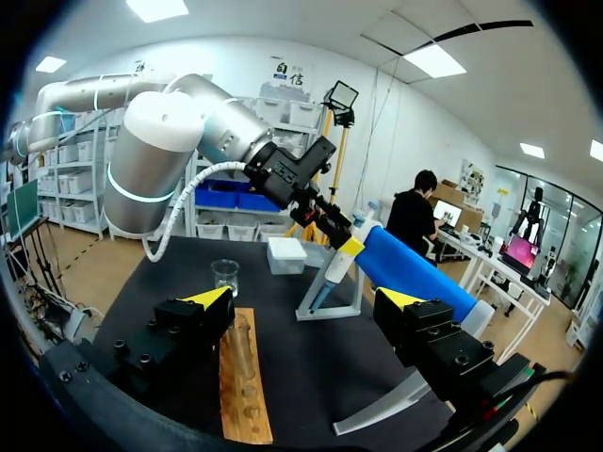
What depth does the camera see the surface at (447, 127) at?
266.9cm
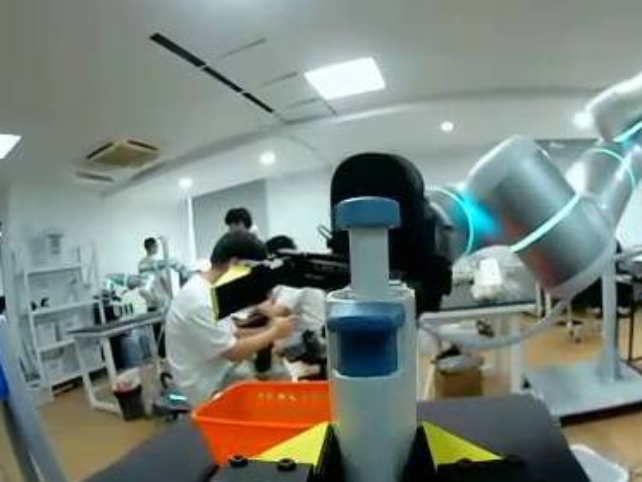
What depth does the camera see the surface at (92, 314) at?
436.0cm
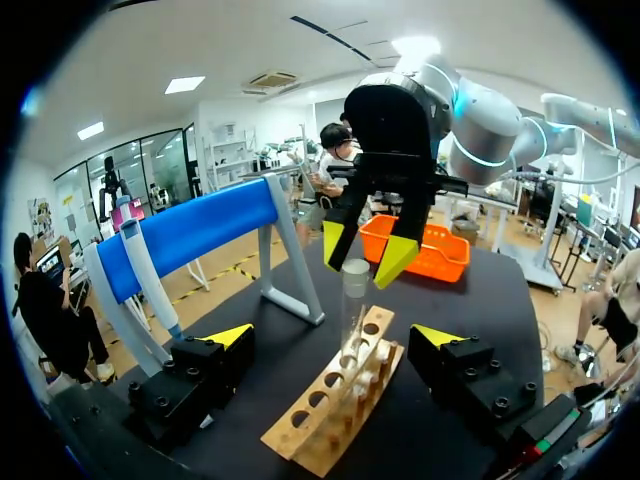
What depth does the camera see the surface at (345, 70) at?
292.4cm
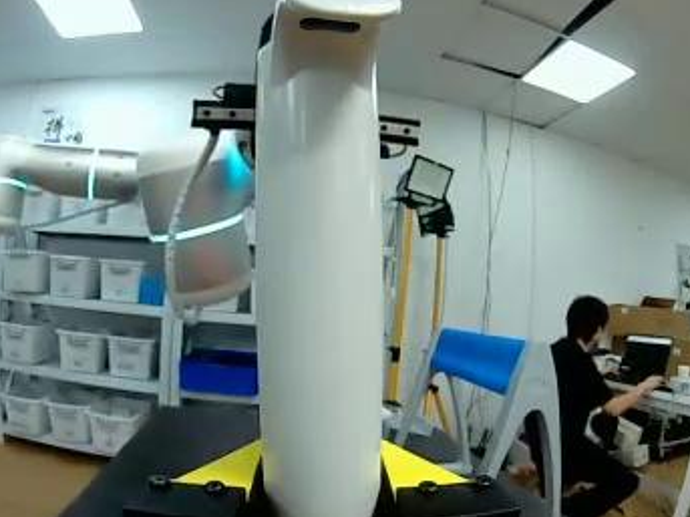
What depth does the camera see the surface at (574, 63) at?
219.4cm
